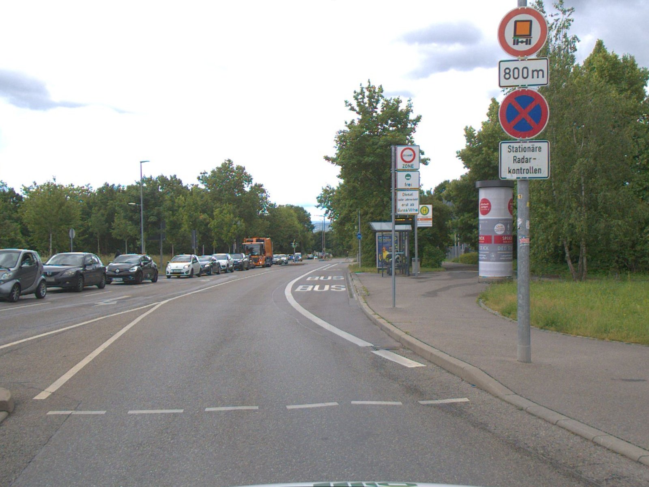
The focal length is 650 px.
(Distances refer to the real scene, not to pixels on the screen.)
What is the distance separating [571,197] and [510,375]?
16517 mm

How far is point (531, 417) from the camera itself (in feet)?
19.7

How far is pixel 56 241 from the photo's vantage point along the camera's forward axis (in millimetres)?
55606

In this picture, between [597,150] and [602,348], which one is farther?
[597,150]

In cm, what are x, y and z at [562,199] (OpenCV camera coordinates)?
(838, -147, 2297)

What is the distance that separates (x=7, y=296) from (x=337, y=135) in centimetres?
2688

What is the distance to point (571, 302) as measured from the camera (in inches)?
557

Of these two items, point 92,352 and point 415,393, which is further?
point 92,352

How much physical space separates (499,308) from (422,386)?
907cm

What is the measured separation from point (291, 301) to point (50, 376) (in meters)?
12.4

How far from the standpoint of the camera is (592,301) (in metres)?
15.1

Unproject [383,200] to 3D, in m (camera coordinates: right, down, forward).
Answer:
(3.85, -2.67, 42.47)

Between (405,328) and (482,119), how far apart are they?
37945 mm

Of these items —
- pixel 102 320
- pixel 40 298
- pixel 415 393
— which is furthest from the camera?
pixel 40 298

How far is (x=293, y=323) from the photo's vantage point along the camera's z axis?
13.8m

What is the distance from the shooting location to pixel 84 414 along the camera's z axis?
250 inches

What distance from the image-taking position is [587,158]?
21.4 metres

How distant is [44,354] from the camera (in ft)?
32.3

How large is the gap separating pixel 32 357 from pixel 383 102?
35517mm

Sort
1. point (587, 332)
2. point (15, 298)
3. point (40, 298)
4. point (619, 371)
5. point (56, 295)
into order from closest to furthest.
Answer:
point (619, 371)
point (587, 332)
point (15, 298)
point (40, 298)
point (56, 295)

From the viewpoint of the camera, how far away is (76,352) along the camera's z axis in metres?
10.1

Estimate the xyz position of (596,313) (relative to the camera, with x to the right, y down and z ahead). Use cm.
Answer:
(529, 129, 1267)

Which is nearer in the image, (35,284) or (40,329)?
(40,329)
